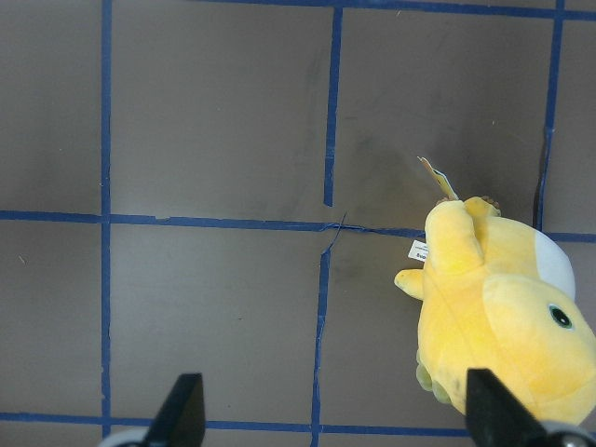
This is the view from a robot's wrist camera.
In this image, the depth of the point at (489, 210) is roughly 393mm.
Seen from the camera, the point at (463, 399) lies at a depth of 297mm.
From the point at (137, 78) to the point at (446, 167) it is 342mm.
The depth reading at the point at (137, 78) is 455mm.
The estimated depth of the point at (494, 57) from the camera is 454mm.
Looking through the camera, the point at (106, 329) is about 485mm away.
